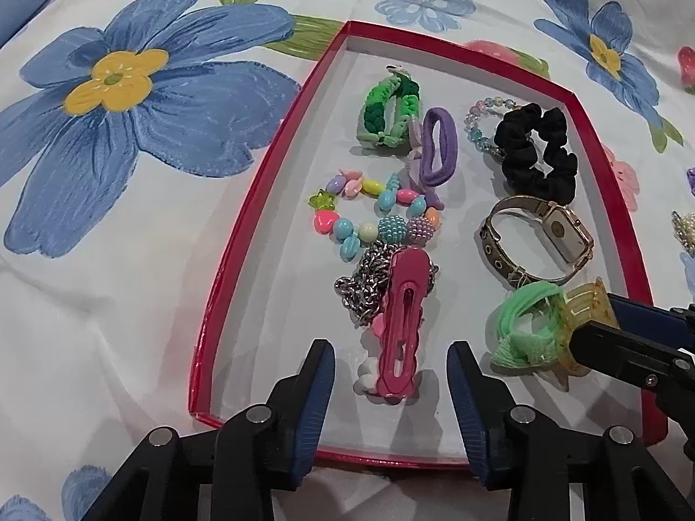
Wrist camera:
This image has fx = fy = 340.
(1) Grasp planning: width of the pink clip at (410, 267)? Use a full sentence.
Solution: Side to side, the width of the pink clip at (410, 267) is about 0.013 m.
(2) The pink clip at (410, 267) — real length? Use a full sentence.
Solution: The estimated length of the pink clip at (410, 267) is 0.059 m.
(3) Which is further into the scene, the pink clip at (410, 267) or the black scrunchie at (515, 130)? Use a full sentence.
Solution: Between the black scrunchie at (515, 130) and the pink clip at (410, 267), the one that lies farther from the camera is the black scrunchie.
